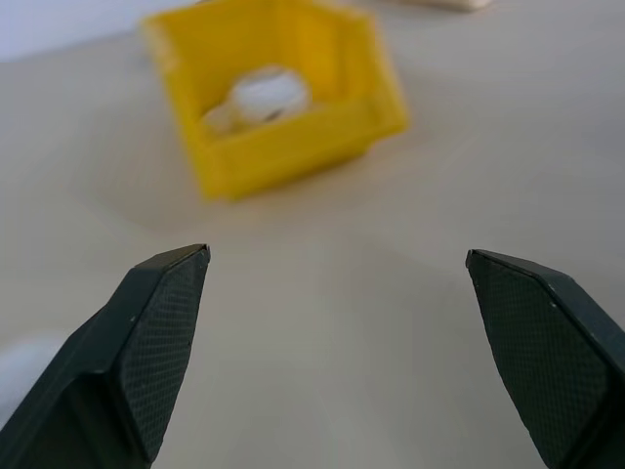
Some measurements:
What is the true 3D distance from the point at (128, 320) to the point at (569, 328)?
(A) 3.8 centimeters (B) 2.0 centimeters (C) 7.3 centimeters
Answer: (C)
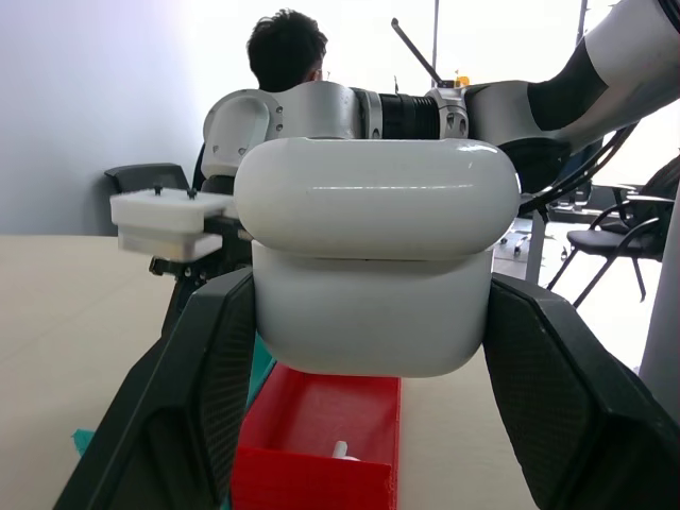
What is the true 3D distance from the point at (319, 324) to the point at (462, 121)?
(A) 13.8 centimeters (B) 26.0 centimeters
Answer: (B)
